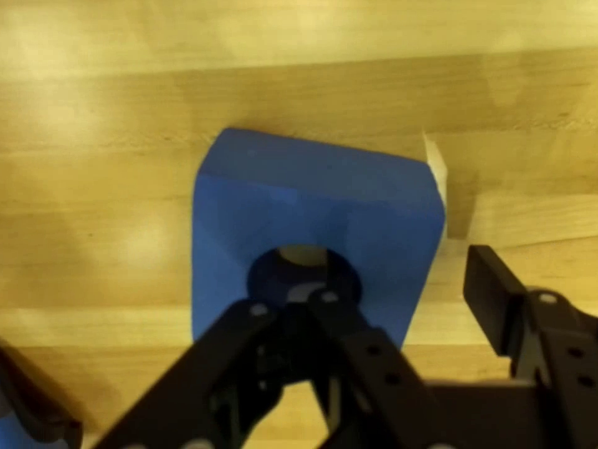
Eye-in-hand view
<question>Give me the depth of the blue block at 317,218. A rough figure will do.</question>
<answer>135 millimeters.</answer>
<question>From the camera, how far is point 573,116? A rough figure will do.</question>
<answer>146 millimeters.</answer>
<question>Range to point 326,76? A rough figure will do.</question>
<answer>148 millimeters.</answer>
